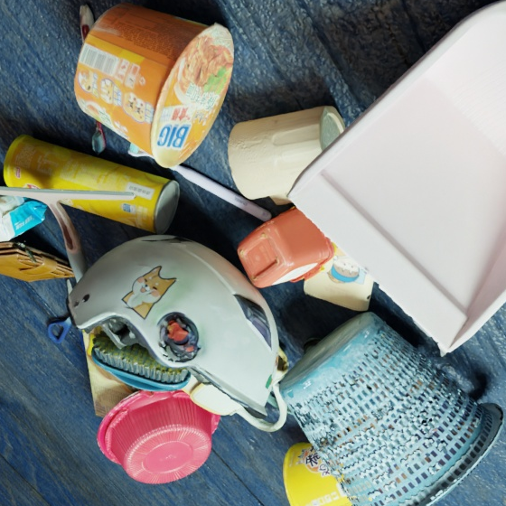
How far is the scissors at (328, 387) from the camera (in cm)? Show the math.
Opposite edges: (347, 323), (346, 437)
Actual span parallel to the image plane ≈ 15.5 cm
Span in pixels = sqrt((347 - 346)^2 + (437 - 323)^2) = 114 px
Focal length ≈ 830 px
Depth = focal length * actual span / span in pixels = 830 * 15.5 / 114 = 112.9 cm
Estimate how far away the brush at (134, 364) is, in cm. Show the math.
Opposite edges: (92, 338), (185, 387)
Actual span parallel to the image plane ≈ 14.4 cm
Span in pixels = sqrt((185 - 92)^2 + (387 - 338)^2) = 105 px
Depth = focal length * actual span / span in pixels = 830 * 14.4 / 105 = 113.8 cm
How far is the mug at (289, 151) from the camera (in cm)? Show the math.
Opposite edges: (231, 130), (343, 130)
Actual span parallel to the image plane ≈ 12.0 cm
Span in pixels = 343 - 231 = 112 px
Depth = focal length * actual span / span in pixels = 830 * 12.0 / 112 = 88.9 cm
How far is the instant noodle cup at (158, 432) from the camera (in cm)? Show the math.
Opposite edges: (98, 431), (214, 431)
Actual span parallel to the image plane ≈ 17.5 cm
Span in pixels = 214 - 98 = 116 px
Depth = focal length * actual span / span in pixels = 830 * 17.5 / 116 = 125.2 cm
